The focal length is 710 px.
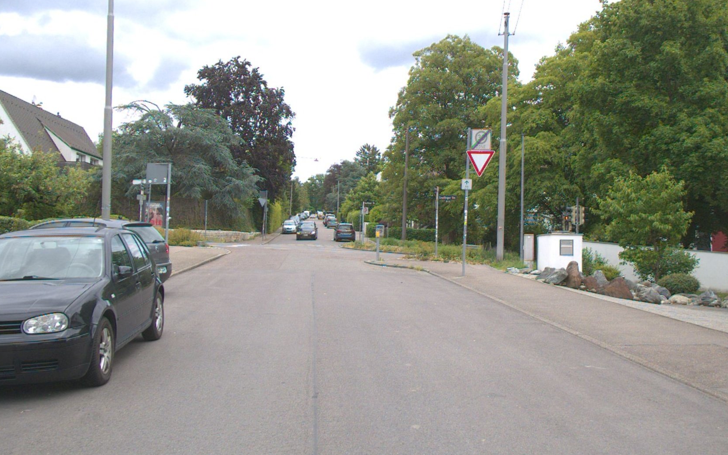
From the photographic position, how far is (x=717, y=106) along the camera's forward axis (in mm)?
28998

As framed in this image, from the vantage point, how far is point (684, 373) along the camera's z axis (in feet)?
24.2

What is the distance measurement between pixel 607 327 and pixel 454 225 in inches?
1797

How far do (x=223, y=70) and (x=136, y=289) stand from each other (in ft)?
228

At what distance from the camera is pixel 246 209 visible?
71.0 metres

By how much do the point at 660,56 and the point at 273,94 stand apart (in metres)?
49.2

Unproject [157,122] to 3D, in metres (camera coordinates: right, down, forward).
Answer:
(-15.27, -7.39, 52.56)

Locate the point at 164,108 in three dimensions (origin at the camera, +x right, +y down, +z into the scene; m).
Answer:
(-15.69, -8.88, 55.75)

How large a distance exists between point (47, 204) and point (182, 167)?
1131 inches

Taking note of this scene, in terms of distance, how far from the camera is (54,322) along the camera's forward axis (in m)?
6.08

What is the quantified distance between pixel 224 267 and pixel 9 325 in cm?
1694

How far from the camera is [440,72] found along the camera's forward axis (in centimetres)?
5925

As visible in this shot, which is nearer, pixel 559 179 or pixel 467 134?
pixel 559 179

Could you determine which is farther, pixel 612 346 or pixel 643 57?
pixel 643 57

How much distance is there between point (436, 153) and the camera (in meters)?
57.4

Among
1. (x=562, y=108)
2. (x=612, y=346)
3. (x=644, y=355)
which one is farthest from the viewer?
(x=562, y=108)

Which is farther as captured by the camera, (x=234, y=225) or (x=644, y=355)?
(x=234, y=225)

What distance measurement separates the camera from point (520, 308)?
13076 mm

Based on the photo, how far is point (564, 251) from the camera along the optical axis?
72.7 ft

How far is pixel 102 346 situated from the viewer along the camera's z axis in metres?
6.55

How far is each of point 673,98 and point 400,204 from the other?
29.3 m

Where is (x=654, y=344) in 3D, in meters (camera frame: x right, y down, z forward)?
(3.79, 1.46, 9.14)

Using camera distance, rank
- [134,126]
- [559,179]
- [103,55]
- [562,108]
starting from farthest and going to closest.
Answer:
[134,126]
[562,108]
[559,179]
[103,55]
